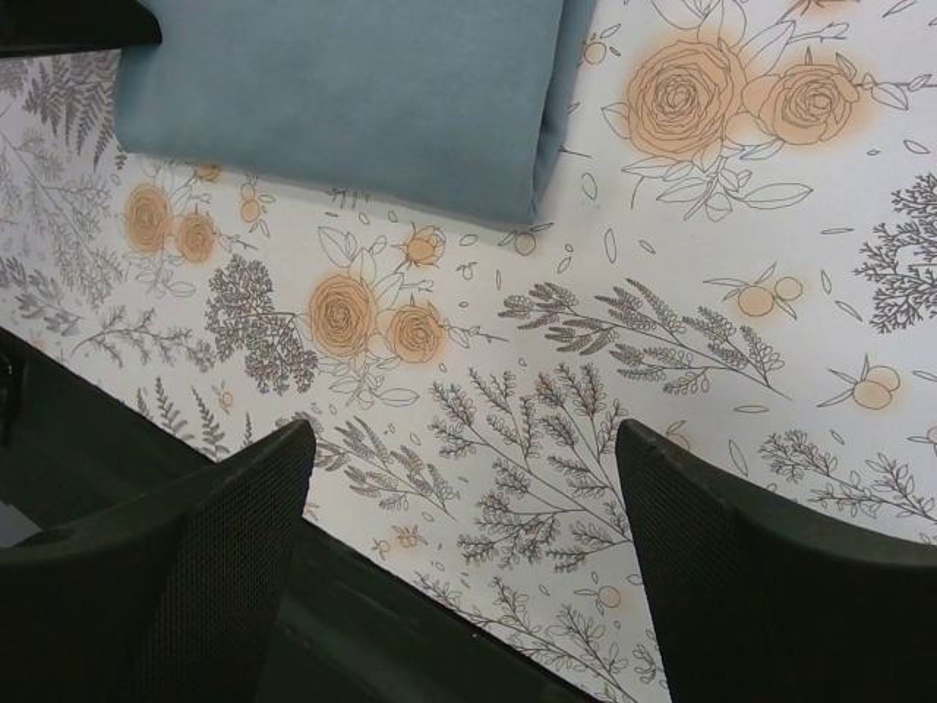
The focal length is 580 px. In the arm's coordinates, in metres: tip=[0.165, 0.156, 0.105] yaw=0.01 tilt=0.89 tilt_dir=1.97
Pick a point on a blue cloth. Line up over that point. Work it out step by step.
Blue cloth: pixel (431, 103)
Going straight down, the gripper lands at: (566, 390)
Gap right in the image ≈ -0.044 m
Gap up in the image ≈ 0.109 m
Image right, in the arm's axes = (cos(yaw), sin(yaw)) = (cos(0.01), sin(0.01)) = (1.000, 0.010)
Image up, in the arm's axes = (-sin(yaw), cos(yaw)) = (-0.010, 1.000)
Move = gap right * image right + gap up * image up = -0.044 * (1.000, 0.010) + 0.109 * (-0.010, 1.000) = (-0.045, 0.109) m
Goal = tip + move = (0.165, 0.156) + (-0.045, 0.109) = (0.120, 0.265) m
Distance to move = sqrt((-0.045)^2 + 0.109^2) = 0.118 m
Lined up before the move (within 0.02 m)? 0.118 >= 0.02, so no
